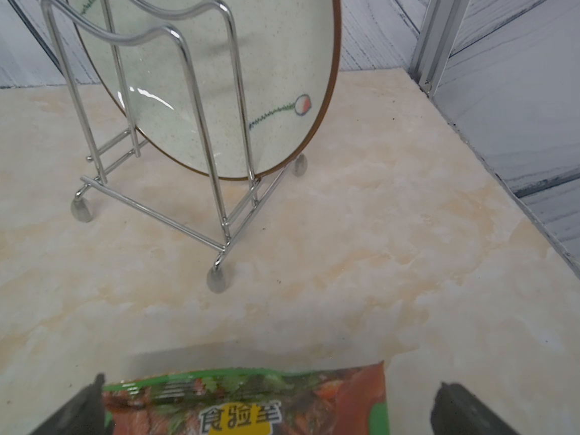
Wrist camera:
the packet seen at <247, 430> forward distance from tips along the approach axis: 14 mm
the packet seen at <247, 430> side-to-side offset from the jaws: Left: 11 mm
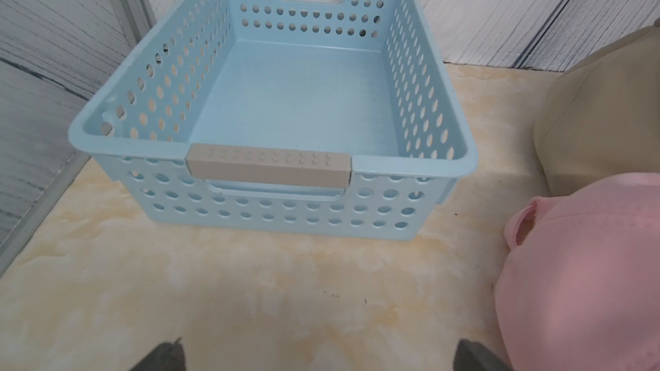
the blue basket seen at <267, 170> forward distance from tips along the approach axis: 68 mm
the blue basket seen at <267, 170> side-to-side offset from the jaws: Left: 21 mm
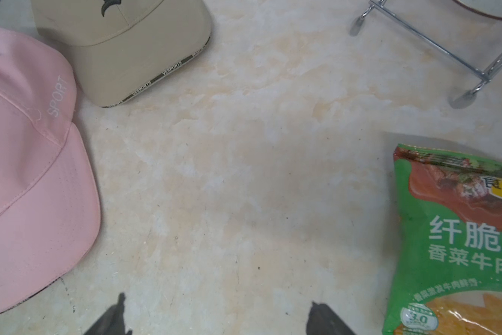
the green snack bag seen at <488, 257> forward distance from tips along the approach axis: 54 mm
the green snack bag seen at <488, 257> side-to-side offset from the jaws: Right: 165 mm
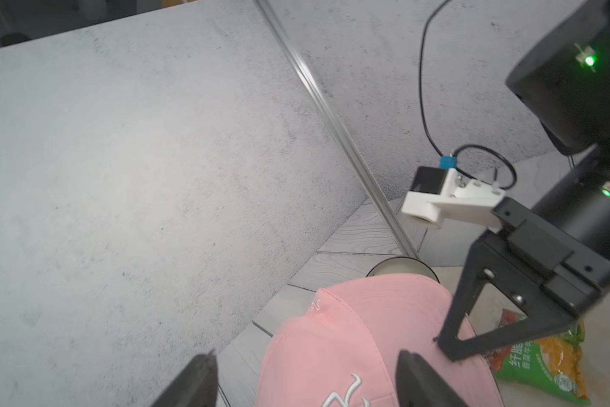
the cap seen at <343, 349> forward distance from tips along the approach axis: 71 mm
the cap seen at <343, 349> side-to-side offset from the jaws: Right: 32 mm
